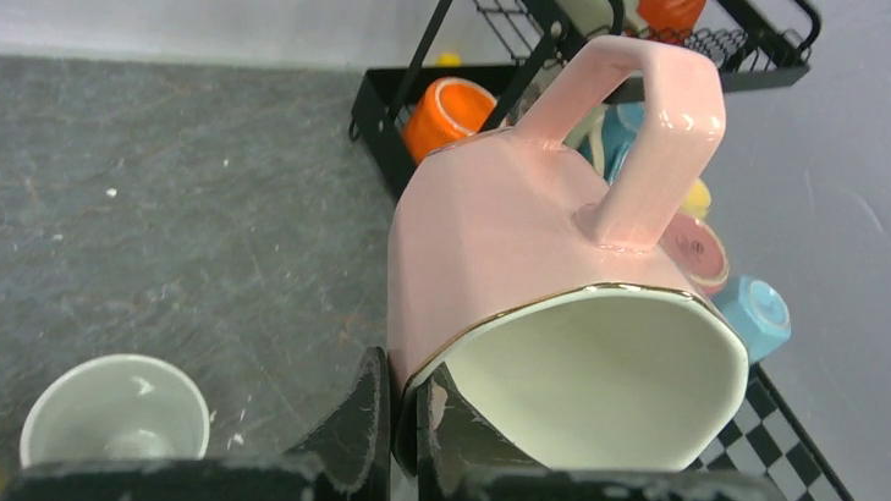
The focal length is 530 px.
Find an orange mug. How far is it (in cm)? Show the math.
Position in the image: (457, 103)
Opposite edges: (402, 133), (487, 92)
Apparent size = √((487 − 402)² + (133 − 92)²) = 94 px
True size ≈ 8.4 cm
Distance from the camera = focal length × true size / apparent size = 530 × 8.4 / 94 = 47.4 cm
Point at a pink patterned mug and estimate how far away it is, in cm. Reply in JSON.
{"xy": [544, 298], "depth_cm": 10.0}
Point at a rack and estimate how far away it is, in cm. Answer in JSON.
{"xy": [757, 54], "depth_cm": 46.0}
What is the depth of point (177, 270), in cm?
41.2
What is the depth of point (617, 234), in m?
0.11
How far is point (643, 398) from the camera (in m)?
0.14
